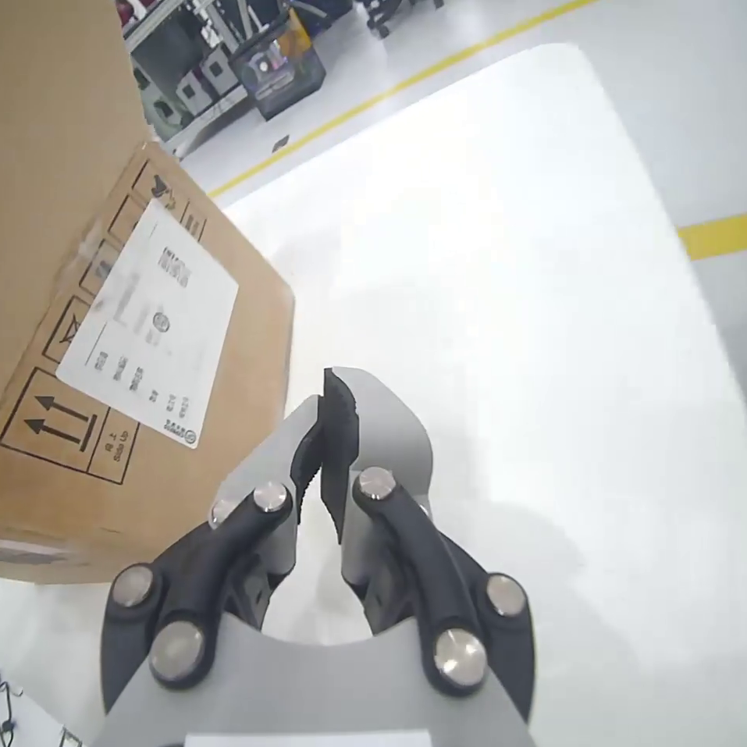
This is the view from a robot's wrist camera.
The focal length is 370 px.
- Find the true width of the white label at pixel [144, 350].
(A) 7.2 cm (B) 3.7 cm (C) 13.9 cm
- A
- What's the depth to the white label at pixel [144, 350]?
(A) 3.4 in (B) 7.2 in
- B
